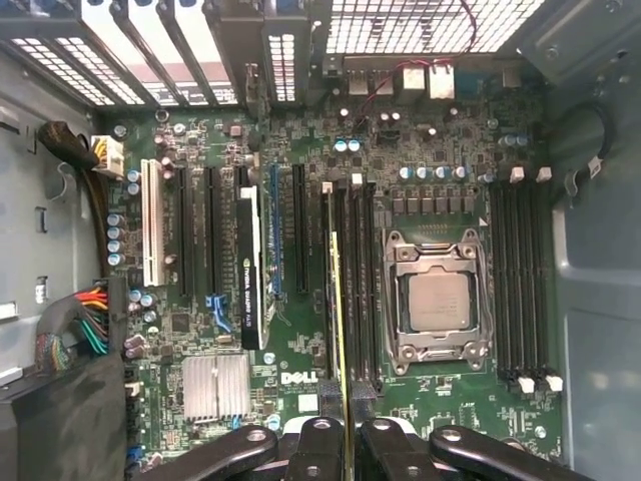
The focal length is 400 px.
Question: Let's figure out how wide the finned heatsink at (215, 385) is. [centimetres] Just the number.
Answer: 4.5

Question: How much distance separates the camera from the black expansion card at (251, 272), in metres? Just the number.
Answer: 0.213

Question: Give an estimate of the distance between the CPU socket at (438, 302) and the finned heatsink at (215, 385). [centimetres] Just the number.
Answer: 16.5

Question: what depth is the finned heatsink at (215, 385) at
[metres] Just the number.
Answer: 0.270

